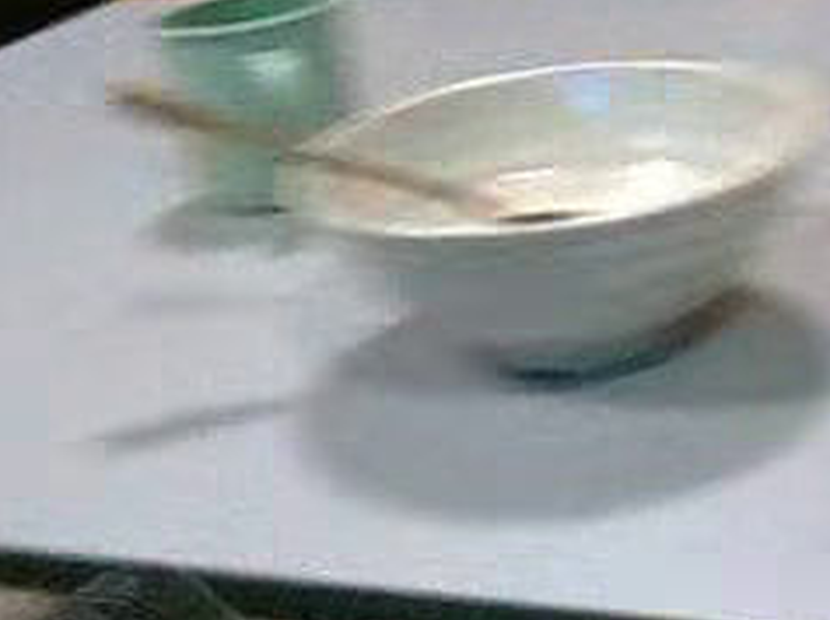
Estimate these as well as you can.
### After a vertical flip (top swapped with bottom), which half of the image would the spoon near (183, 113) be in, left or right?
left

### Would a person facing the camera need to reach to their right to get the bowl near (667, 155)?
no

